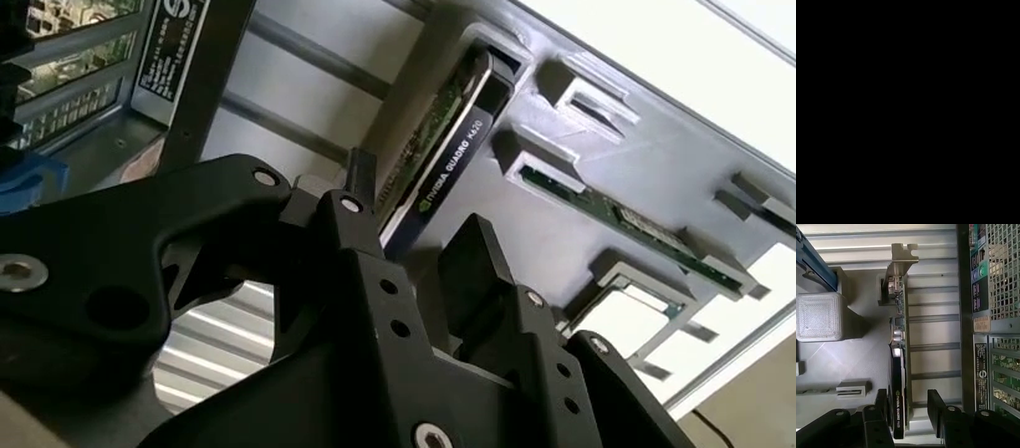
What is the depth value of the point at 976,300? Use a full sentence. The distance from the camera to the point at 976,300 is 22.9 centimeters.
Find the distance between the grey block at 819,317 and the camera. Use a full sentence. The camera depth at the grey block at 819,317 is 10.2 centimeters.
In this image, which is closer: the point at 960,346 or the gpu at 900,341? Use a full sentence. Comparing how far the point at 960,346 and the gpu at 900,341 are from the camera, the nearer is the gpu at 900,341.
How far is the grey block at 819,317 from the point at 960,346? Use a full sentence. The distance from the grey block at 819,317 to the point at 960,346 is 18.6 centimeters.
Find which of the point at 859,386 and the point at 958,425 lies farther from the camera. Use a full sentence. Of the point at 859,386 and the point at 958,425, the one farther from the camera is the point at 859,386.
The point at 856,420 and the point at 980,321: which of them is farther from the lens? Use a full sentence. When the point at 856,420 and the point at 980,321 are compared by camera distance, the farther is the point at 980,321.
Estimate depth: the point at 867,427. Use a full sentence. The estimated depth of the point at 867,427 from the camera is 8.6 centimeters.
